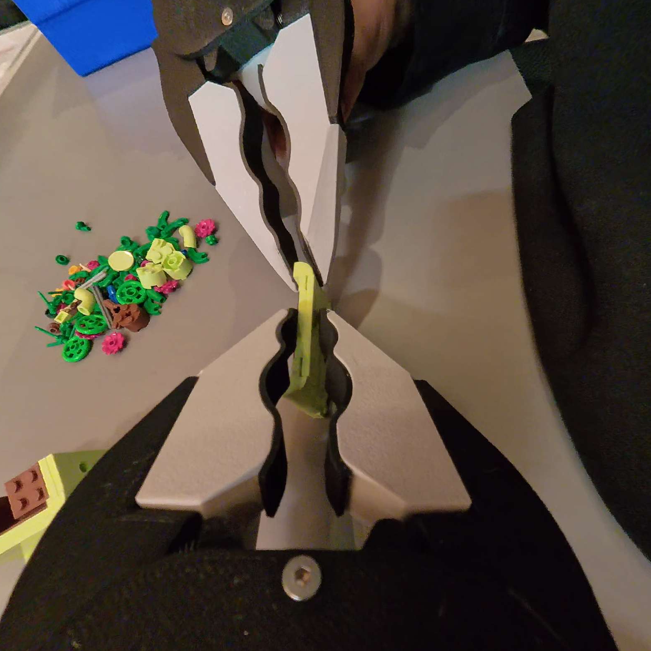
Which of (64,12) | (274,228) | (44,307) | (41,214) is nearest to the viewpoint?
(274,228)

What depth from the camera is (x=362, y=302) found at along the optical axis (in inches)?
7.42

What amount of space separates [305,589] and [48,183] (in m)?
0.400

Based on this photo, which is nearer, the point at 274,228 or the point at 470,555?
the point at 470,555

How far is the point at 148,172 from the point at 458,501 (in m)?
0.323

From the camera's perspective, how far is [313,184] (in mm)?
145

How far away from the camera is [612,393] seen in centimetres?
12.3

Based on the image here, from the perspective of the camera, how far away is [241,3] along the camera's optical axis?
0.142 meters

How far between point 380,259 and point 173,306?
0.435 ft

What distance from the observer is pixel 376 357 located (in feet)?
0.345

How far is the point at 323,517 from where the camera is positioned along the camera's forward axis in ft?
0.464

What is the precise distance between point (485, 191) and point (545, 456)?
0.485 ft

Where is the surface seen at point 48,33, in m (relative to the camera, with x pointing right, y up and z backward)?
(-0.282, 0.294, -0.348)

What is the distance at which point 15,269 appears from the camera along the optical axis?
25.9 cm

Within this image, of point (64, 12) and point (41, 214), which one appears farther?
point (64, 12)

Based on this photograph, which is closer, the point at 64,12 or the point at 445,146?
the point at 445,146

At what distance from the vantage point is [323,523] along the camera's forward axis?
0.460ft

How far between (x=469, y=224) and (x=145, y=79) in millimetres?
369

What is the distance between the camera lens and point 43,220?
0.924ft

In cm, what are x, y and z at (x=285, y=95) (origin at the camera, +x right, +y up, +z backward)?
(-1.7, 9.3, -14.4)

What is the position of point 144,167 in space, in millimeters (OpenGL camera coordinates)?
(-155, 133, -288)

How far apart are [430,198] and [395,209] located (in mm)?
21

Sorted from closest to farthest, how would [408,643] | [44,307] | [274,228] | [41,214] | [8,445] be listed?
[408,643] → [274,228] → [8,445] → [44,307] → [41,214]
